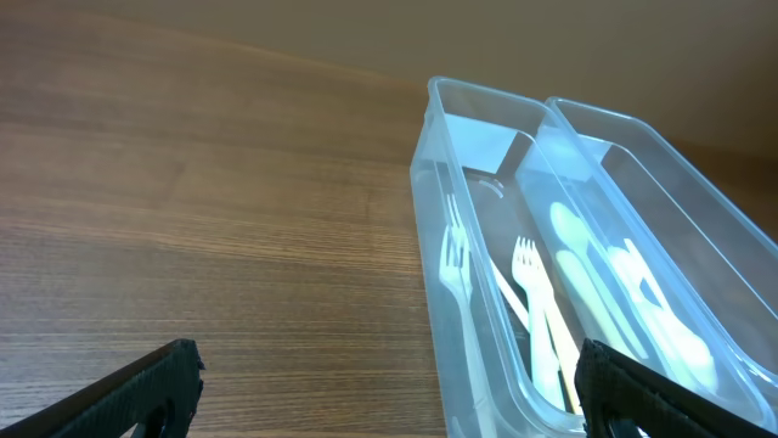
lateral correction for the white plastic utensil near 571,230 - Right.
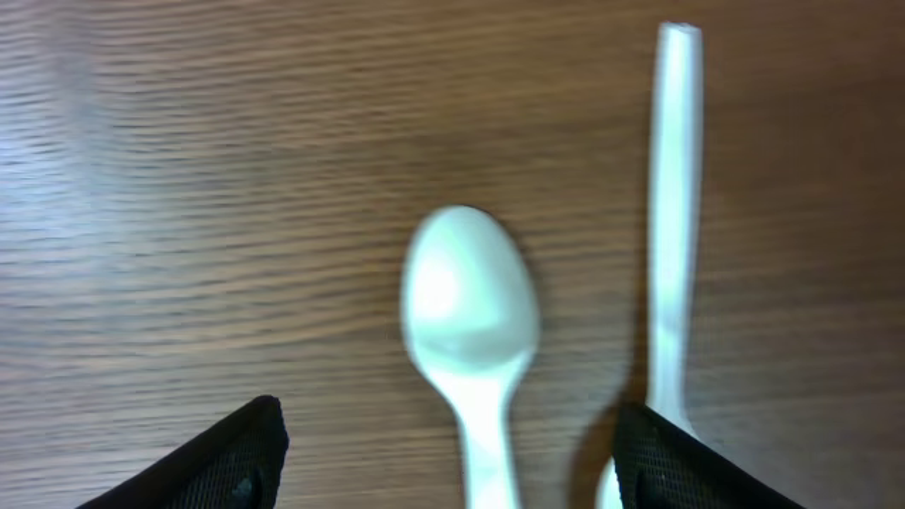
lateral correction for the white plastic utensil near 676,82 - Right.
